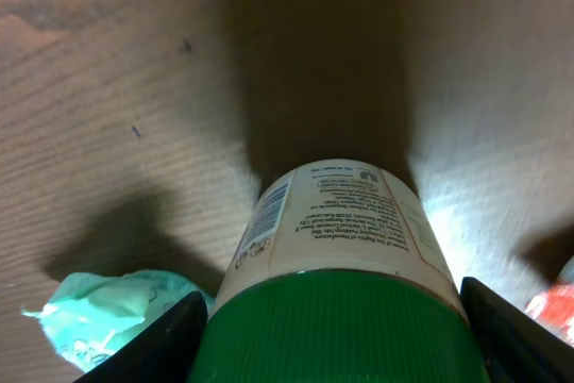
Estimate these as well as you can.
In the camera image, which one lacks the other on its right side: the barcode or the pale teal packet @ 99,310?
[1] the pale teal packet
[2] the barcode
2

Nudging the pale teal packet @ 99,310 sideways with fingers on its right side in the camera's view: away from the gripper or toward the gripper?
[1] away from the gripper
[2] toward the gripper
1

